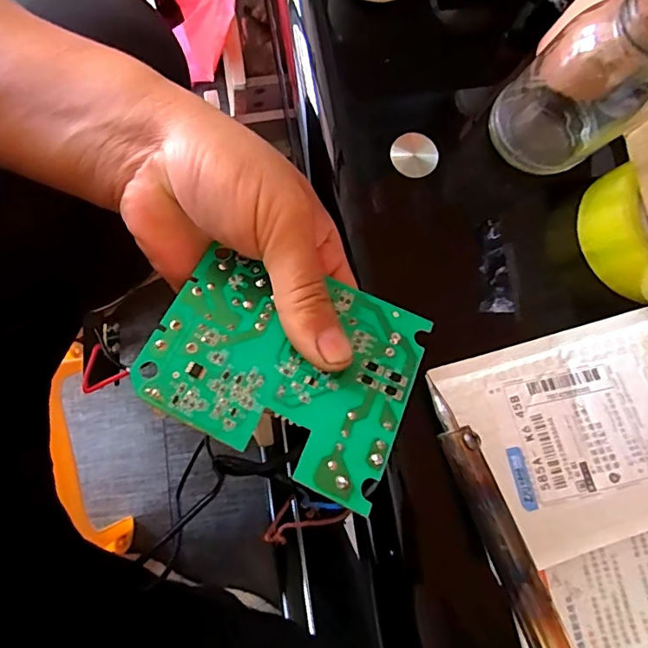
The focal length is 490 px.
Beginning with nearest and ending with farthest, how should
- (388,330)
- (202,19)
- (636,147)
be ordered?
1. (388,330)
2. (636,147)
3. (202,19)

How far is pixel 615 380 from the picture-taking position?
351mm

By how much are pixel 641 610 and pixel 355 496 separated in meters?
0.273

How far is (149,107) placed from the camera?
0.186 metres

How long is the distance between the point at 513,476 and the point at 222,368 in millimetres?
211

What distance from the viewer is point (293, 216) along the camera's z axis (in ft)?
0.608

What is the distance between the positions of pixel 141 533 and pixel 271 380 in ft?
1.861

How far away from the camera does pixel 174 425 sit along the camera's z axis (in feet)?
2.283

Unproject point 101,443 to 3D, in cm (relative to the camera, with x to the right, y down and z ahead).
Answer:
(-31.3, 16.7, 67.7)

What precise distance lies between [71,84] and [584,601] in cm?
40.5

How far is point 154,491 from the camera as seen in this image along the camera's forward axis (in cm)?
68.1

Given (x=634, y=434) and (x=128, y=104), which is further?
(x=634, y=434)

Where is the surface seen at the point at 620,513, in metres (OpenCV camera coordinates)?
(0.175, 0.112, 0.336)

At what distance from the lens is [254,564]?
67.8cm

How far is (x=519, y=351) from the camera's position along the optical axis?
0.349 metres

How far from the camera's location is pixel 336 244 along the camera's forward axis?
0.234 metres

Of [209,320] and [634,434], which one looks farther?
[634,434]

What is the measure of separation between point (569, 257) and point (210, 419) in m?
0.357

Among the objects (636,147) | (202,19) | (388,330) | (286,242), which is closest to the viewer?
(286,242)

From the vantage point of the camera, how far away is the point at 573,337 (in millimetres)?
359

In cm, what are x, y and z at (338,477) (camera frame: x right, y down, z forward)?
(0.4, 5.4, 18.4)

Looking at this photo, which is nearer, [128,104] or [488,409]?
[128,104]

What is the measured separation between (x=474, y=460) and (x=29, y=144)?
0.715 feet
